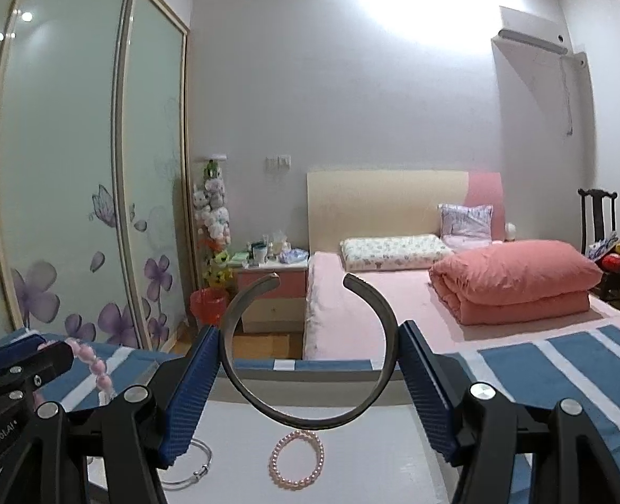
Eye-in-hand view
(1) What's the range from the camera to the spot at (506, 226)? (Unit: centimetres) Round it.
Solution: approximately 216 centimetres
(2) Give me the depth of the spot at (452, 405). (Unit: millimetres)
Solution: approximately 71 millimetres
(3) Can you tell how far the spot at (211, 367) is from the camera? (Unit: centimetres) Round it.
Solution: approximately 11 centimetres
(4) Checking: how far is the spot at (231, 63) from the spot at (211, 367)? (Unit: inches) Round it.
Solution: approximately 99 inches
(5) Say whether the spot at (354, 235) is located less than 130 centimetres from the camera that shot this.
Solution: no
